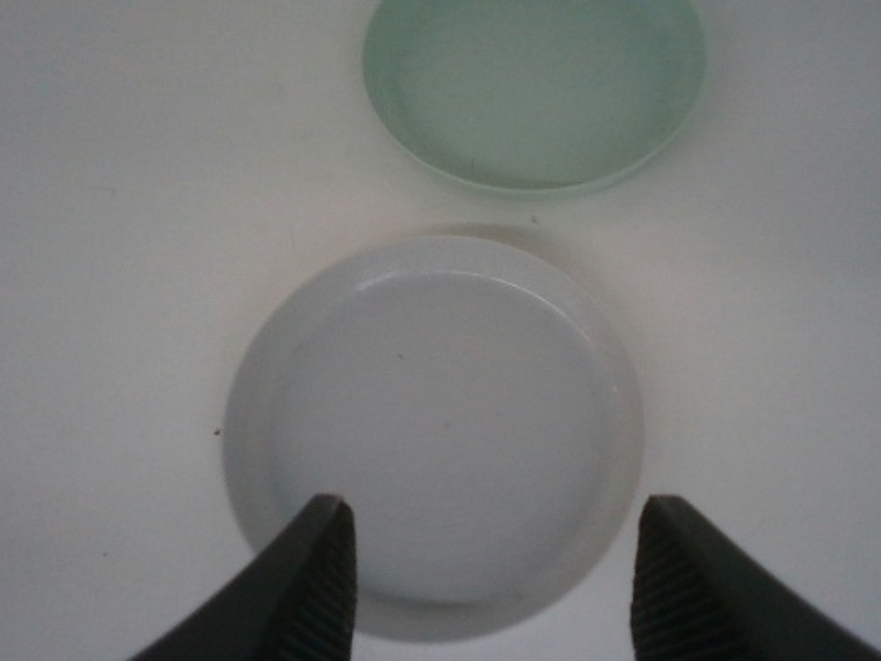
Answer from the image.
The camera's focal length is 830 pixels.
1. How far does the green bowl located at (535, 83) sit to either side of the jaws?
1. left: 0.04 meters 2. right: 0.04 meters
2
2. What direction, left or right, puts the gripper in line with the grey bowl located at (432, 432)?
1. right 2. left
2
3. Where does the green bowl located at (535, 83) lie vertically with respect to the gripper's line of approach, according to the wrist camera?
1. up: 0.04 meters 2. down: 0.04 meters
1
